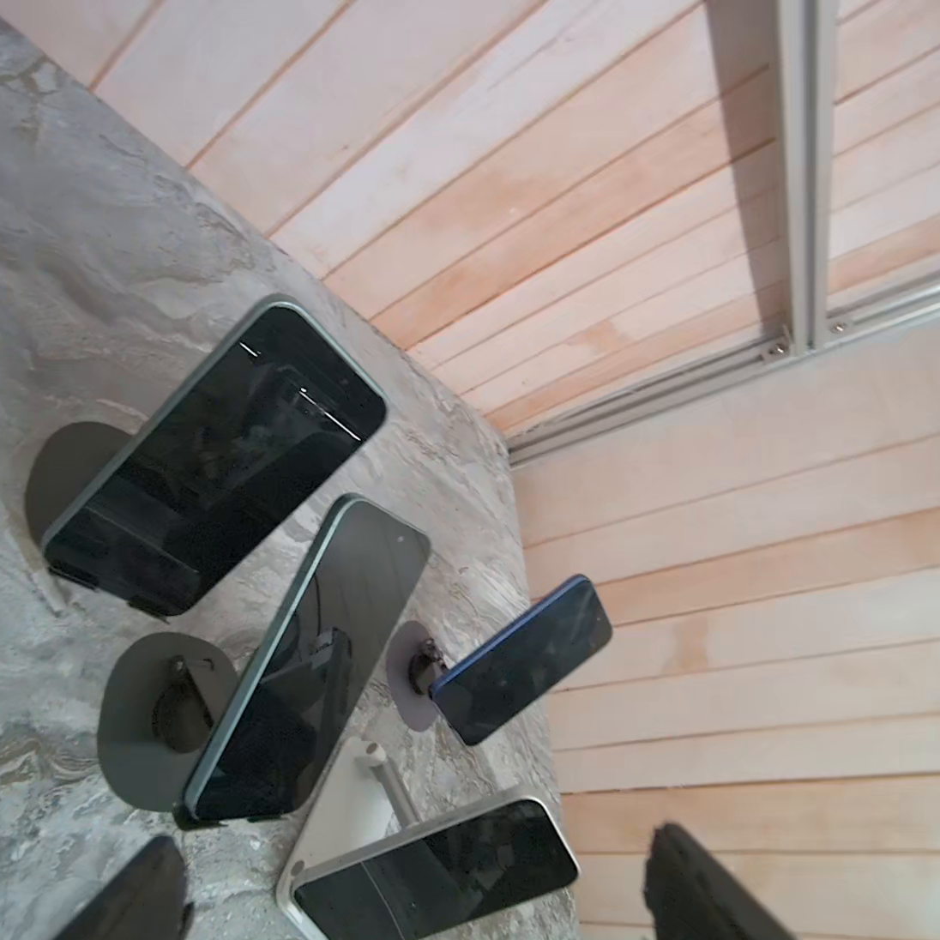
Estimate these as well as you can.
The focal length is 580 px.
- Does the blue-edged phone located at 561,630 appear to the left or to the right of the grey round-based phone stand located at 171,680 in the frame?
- right
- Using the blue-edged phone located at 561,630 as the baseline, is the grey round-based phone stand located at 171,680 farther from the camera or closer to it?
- closer
